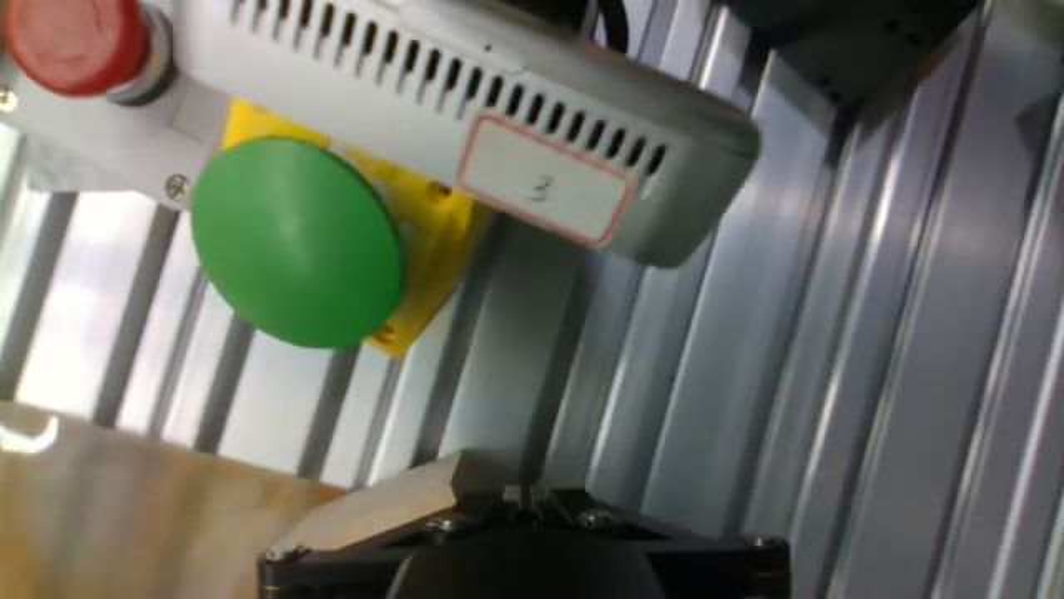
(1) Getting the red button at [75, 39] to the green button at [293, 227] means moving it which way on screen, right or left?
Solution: right
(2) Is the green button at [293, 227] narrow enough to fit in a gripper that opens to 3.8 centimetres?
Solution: no
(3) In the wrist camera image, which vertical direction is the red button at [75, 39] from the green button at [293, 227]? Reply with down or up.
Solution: up
